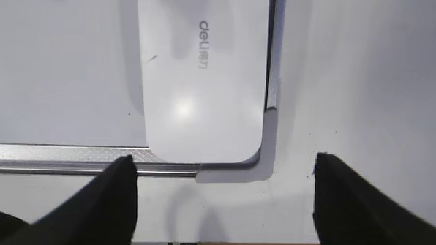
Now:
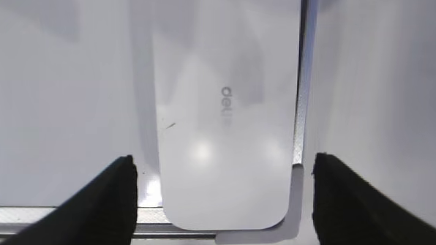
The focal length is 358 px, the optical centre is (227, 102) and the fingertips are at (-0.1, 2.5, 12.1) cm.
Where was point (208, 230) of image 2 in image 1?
[188, 163]
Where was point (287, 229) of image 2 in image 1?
[262, 169]
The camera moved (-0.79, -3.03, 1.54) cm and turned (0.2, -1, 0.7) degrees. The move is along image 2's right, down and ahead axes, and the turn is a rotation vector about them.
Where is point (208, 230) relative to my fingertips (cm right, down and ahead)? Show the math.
Same point in image 1: (188, 163)
Lens distortion: small
Corrected for the turn = (188, 163) rotated by (-0.2, 1, -0.7) degrees = (195, 165)
Disparity in y = 165 - 230 = -65 px
Pixels from centre = 165 - 102 = 63 px
Depth = (focal length * move down - pixels from centre * move ahead) / disparity = (358 * (-3.03) - 63 * 1.54) / (-65) = (-1084.74 - 97.02) / (-65) = -1181.76 / (-65) = 18.2 cm
Right of the camera = (x - centre x) * depth / focal length = (208 - 227) * 18.2 / 358 = -1.0 cm
Down from the camera = (y - centre y) * depth / focal length = (230 - 102) * 18.2 / 358 = 6.5 cm
Offset = (right, down, depth) - fingertips = (-1.0, 6.5, 18.2) - (-0.1, 2.5, 12.1) = (-0.9, 4.0, 6.1) cm
If I closed now, would that point be between the fingertips? no
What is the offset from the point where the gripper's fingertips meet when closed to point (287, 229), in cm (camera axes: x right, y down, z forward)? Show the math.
Same point in image 1: (262, 169)
Lens distortion: small
Corrected for the turn = (262, 169) rotated by (-0.2, 1, -0.7) degrees = (269, 170)
Disparity in y = 170 - 229 = -59 px
Pixels from centre = 170 - 102 = 68 px
Depth = (focal length * move down - pixels from centre * move ahead) / disparity = (358 * (-3.03) - 68 * 1.54) / (-59) = (-1084.74 - 104.72) / (-59) = -1189.46 / (-59) = 20.2 cm
Right of the camera = (x - centre x) * depth / focal length = (287 - 227) * 20.2 / 358 = 3.4 cm
Down from the camera = (y - centre y) * depth / focal length = (229 - 102) * 20.2 / 358 = 7.2 cm
Offset = (right, down, depth) - fingertips = (3.4, 7.2, 20.2) - (-0.1, 2.5, 12.1) = (3.5, 4.7, 8.1) cm
If I closed now, would that point be between the fingertips? no
